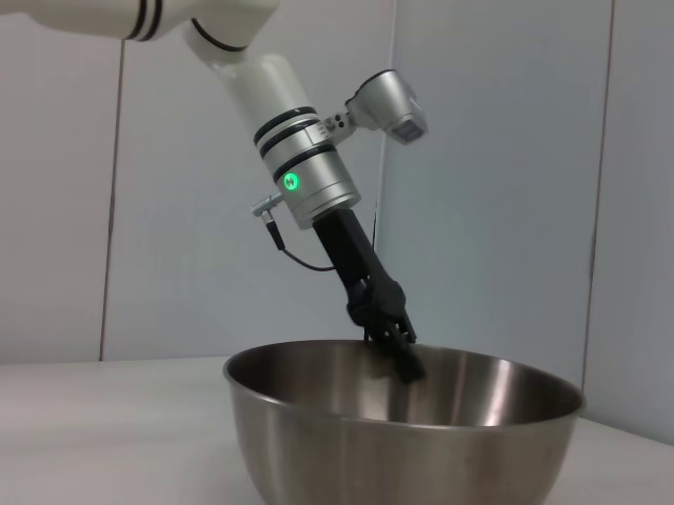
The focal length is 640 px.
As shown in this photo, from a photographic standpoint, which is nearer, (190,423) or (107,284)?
(190,423)

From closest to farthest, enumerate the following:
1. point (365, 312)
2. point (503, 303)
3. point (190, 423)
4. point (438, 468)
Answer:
point (438, 468), point (365, 312), point (190, 423), point (503, 303)

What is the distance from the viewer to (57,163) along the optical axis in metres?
0.810

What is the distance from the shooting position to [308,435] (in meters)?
0.326

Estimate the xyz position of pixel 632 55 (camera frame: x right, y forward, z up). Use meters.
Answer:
(0.298, 0.665, 0.206)

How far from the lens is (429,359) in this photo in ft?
1.738

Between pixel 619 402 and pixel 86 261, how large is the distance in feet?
2.166

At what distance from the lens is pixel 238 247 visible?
90.4 centimetres

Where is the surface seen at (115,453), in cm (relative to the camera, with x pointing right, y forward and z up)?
(-18.4, 51.7, -16.1)

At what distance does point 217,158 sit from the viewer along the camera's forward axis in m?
0.881

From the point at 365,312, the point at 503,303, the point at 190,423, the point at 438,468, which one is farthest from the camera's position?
the point at 503,303

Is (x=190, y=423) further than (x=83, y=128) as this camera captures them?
No

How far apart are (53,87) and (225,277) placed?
0.325 meters

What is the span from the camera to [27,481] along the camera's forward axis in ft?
1.482

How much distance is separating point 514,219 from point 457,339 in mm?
186

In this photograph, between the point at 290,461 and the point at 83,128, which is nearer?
the point at 290,461

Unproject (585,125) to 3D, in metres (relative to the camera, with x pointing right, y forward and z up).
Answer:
(0.267, 0.713, 0.142)

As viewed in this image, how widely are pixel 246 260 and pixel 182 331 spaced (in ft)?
0.435

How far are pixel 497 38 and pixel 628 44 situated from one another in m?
0.183

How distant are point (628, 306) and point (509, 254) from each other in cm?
16.4

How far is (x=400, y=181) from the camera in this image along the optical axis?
95.6 cm

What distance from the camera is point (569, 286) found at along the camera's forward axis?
2.396 ft

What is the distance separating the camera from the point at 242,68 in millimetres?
515
